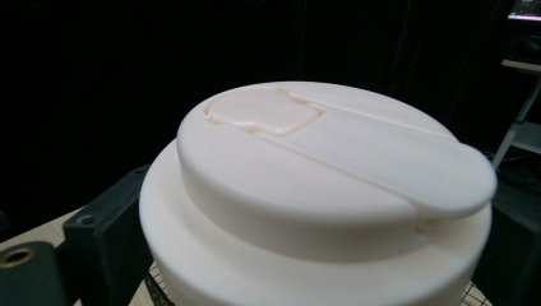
What's the camera's distance to the spot at <537, 170>? Tell me briefly.
The scene depth at the spot at <537, 170> is 168.0 cm.
Determine whether the spot at <481, 17> is located at a distance greater than 84 cm from the camera.
Yep.
Are the camera and the spot at <527, 40> more than 70 cm apart?
Yep.
Find the depth of the spot at <472, 45>. Answer in a sentence.
The spot at <472, 45> has a depth from the camera of 118.9 cm.
How far back from the lens is the spot at <479, 19>? Answer in a sentence.
The distance from the camera to the spot at <479, 19> is 114.8 cm.
How much more distant than the spot at <509, 63> is the spot at <296, 46>? Answer in a sentence.
The distance from the camera to the spot at <296, 46> exceeds that to the spot at <509, 63> by 31.8 cm.
Could you tell me how far apart the spot at <472, 45> and the spot at <479, 19> really are? Answer in a sentence.
Measured point to point, the spot at <472, 45> and the spot at <479, 19> are 9.9 cm apart.
